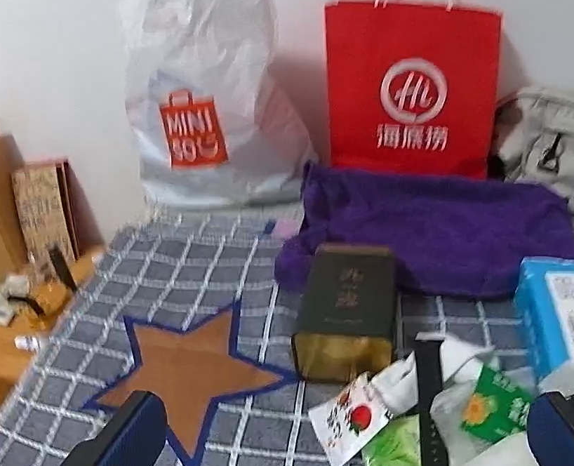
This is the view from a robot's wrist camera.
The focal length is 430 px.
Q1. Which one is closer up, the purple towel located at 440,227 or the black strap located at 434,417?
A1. the black strap

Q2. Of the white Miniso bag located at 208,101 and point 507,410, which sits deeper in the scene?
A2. the white Miniso bag located at 208,101

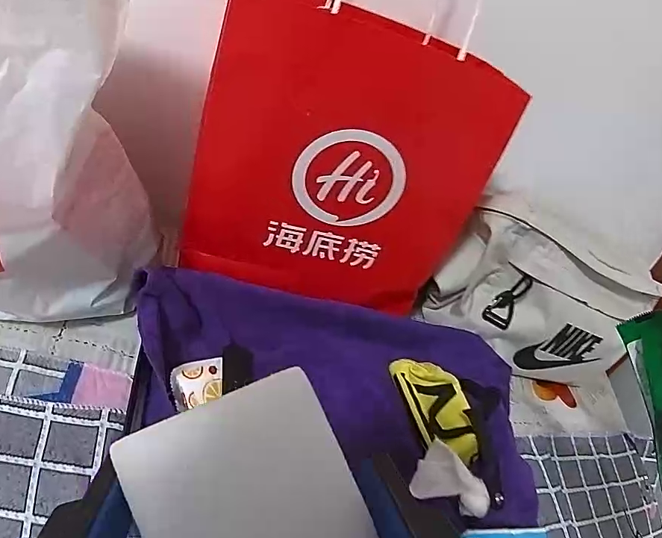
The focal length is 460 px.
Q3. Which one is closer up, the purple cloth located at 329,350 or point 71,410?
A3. point 71,410

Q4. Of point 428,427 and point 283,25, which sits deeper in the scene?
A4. point 428,427

